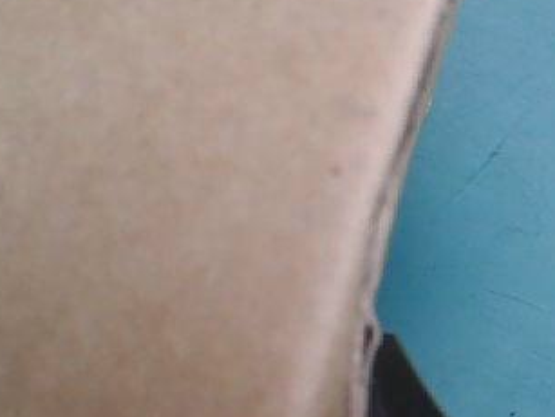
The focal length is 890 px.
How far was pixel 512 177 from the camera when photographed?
0.926 feet

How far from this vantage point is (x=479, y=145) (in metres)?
0.282

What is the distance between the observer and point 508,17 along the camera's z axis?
27.9 centimetres

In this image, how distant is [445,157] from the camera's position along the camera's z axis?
0.284 meters

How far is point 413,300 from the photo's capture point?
0.942 ft

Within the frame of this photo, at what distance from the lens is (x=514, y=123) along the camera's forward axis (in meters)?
0.281

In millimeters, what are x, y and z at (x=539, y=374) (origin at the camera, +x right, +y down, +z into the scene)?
(83, 53, 285)

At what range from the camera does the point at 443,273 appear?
286mm

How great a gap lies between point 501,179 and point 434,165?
2.2 centimetres

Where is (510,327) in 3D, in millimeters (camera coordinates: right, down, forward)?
(74, 38, 285)

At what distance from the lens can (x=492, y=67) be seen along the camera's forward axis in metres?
0.281

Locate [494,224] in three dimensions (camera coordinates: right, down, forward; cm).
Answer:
(6.9, 0.5, 28.3)

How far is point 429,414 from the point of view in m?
0.095
